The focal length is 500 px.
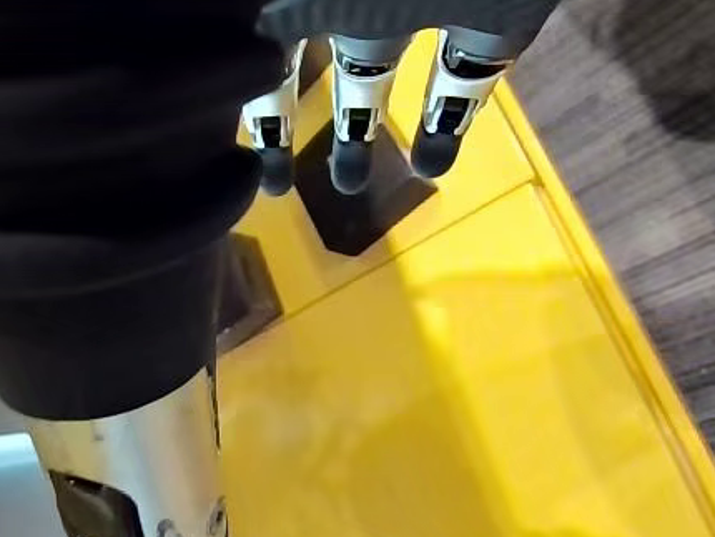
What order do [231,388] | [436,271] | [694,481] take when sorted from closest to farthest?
[694,481] < [436,271] < [231,388]

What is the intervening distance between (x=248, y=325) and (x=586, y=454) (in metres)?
0.322

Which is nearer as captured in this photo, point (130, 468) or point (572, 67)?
point (130, 468)

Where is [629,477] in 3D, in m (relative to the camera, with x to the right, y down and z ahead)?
(0.186, 0.146, 0.379)

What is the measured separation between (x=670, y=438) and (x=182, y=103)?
41.8 centimetres

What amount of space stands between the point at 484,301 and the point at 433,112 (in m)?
0.303

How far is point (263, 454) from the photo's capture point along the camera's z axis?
54.3 centimetres

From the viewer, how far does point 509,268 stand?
436 mm

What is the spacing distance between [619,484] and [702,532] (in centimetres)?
5.1

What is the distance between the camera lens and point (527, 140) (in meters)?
0.446

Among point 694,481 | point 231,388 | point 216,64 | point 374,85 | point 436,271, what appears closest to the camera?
point 216,64

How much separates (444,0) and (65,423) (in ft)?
0.238

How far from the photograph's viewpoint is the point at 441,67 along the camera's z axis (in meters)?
0.144

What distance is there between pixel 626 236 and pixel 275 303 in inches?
15.03

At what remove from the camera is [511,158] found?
1.467 ft

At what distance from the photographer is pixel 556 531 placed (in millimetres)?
395

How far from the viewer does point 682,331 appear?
0.562m

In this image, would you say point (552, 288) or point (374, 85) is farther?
point (552, 288)

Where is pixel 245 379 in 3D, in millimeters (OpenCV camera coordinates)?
(-128, 128, 568)

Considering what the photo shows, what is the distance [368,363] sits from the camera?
48.9 cm

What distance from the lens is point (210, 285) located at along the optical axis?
62mm

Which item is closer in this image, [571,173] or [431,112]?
[431,112]

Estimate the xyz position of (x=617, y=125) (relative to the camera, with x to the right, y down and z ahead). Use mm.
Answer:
(280, -155, 620)
